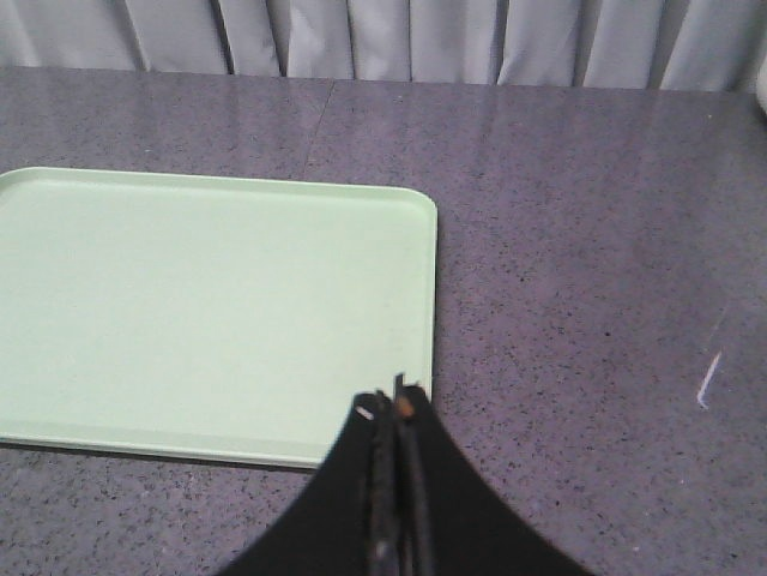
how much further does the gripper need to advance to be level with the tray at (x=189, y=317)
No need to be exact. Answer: 25cm ahead.
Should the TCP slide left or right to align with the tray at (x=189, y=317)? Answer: Hmm, left.
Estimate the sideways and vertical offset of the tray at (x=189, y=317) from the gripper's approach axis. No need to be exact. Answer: The gripper should go 13cm to the left and 9cm down.
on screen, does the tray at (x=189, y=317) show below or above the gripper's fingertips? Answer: In the image, the tray at (x=189, y=317) is above the gripper's fingertips.
